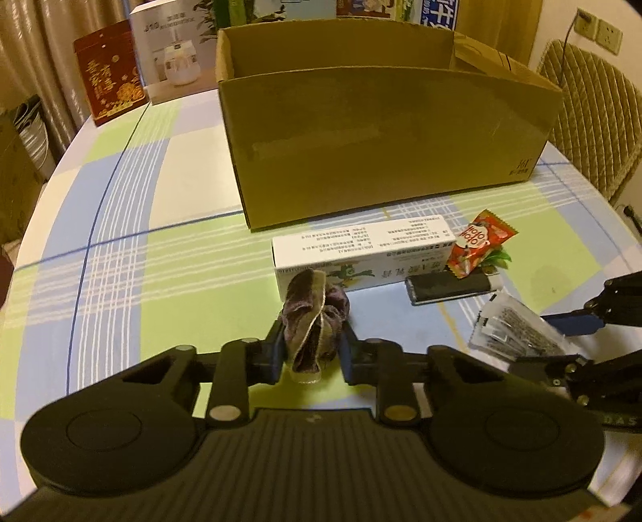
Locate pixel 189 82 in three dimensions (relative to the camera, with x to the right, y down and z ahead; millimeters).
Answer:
(-212, -293, 418)

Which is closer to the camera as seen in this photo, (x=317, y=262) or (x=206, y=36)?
(x=317, y=262)

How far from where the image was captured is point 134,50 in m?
0.342

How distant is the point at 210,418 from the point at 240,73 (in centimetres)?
37.2

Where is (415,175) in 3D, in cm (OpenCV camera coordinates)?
(8.9, -6.9, 24.3)

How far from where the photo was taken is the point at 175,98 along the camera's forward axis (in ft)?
1.415

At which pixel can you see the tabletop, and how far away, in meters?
(133, 240), 0.242 meters

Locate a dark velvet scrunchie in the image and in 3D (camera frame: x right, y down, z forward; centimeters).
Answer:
(316, 321), at (0.1, 3.0, 13.3)

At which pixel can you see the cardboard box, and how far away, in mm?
(384, 133), 199 mm

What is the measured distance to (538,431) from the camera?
0.042 metres

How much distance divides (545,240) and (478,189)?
0.093 meters

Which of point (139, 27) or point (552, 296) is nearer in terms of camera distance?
point (552, 296)

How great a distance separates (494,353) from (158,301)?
250 millimetres

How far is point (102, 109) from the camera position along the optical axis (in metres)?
0.378

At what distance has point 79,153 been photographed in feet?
1.140

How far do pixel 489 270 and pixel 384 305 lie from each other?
9.5cm

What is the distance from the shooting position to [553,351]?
0.456 ft

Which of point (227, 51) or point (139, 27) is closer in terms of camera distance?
point (227, 51)

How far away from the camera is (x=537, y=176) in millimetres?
310

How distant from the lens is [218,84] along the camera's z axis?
145 mm

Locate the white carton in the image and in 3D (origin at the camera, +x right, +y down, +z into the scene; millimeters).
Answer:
(361,250), at (30, -2, 188)
